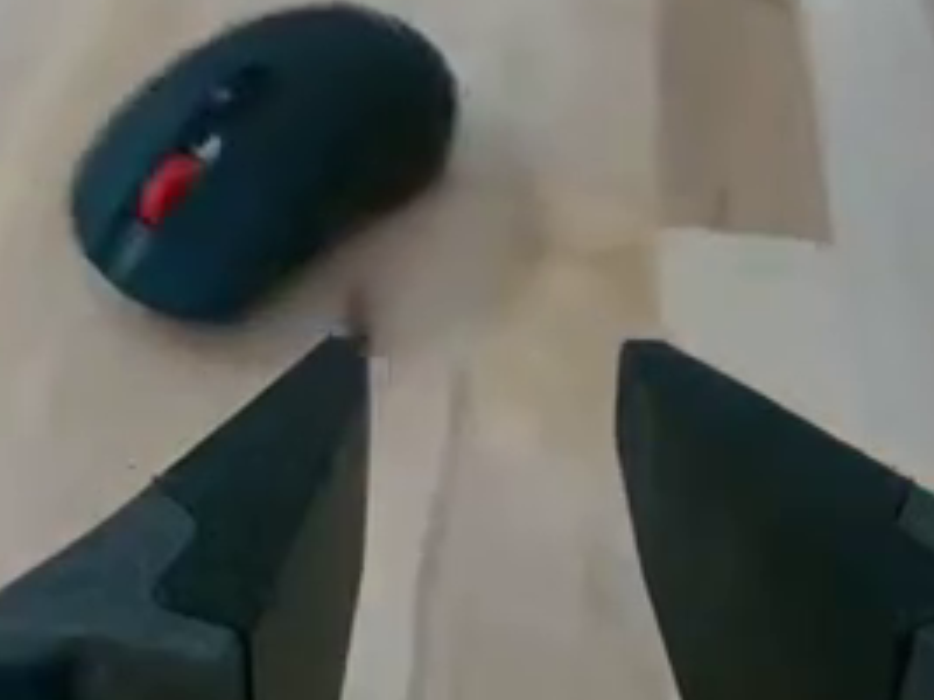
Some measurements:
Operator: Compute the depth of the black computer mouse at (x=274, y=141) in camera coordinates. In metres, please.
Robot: 0.257 m or so.
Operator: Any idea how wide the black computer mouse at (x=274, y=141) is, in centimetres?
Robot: Around 5.7 cm, I'd say.
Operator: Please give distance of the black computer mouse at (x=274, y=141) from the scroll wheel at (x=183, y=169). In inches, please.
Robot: approx 0.8 in
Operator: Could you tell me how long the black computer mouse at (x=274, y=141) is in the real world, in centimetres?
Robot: It's 9.5 cm long.
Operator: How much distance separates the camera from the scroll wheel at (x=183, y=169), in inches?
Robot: 10.0 in, roughly.
